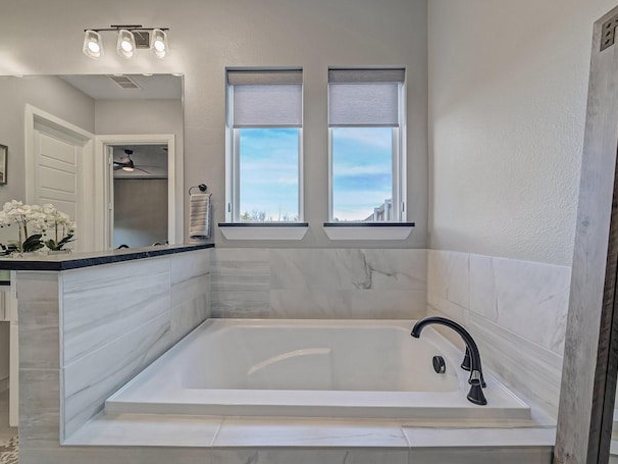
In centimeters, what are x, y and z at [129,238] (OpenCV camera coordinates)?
(-112, 4, 184)

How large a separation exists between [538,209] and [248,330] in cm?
154

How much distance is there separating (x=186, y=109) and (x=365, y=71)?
1.23 metres

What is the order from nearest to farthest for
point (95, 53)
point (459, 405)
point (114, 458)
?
point (114, 458), point (459, 405), point (95, 53)

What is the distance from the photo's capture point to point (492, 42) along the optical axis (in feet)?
4.34

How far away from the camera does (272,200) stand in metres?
2.10

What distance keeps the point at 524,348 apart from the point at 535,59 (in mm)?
1027

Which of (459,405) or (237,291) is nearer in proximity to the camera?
(459,405)

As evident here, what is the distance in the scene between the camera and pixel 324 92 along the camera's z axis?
2004mm

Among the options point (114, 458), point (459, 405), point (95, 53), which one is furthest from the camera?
point (95, 53)

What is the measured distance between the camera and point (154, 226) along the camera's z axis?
1.90 m

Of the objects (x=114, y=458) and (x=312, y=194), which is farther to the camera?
(x=312, y=194)

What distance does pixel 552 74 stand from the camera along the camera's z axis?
1005 millimetres

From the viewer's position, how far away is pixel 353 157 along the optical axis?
2.10 m

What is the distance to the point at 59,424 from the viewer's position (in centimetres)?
83

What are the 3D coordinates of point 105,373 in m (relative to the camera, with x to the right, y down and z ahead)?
(-0.69, 0.48, 0.99)

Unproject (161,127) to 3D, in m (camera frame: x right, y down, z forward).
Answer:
(-0.95, -0.67, 1.92)

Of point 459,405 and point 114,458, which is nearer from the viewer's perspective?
point 114,458

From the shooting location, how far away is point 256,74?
80.1 inches

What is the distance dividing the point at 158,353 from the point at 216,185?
109 cm

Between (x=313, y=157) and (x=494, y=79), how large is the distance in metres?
1.05

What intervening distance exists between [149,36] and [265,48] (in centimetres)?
76

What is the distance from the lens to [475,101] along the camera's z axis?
4.75 ft
